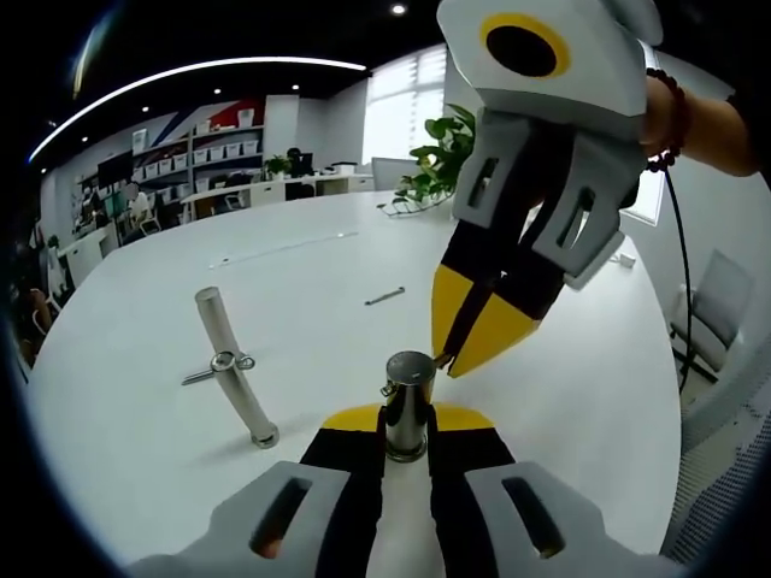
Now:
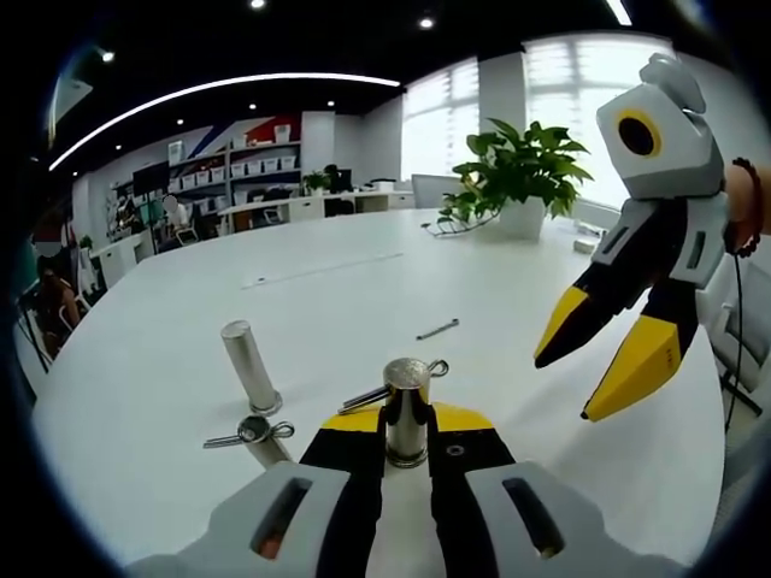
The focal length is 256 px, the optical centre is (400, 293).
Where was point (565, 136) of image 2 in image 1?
hidden
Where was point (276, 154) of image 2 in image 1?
[238, 139]
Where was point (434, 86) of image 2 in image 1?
[400, 70]
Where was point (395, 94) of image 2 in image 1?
[361, 78]
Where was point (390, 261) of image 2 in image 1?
[347, 239]
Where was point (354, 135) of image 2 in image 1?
[318, 119]
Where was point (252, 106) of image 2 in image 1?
[217, 91]
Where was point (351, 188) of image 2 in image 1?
[312, 172]
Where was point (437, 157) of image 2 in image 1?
[400, 140]
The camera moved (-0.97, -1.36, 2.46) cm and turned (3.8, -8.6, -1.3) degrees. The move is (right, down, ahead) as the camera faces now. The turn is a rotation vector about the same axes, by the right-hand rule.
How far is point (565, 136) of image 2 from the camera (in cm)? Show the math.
Same point in image 1: hidden, so can't triangulate
Depth ~ 48.6 cm
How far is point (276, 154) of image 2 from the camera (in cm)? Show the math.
Same point in image 1: (238, 139)
Lens distortion: too large to triangulate
Depth ~ 426.7 cm
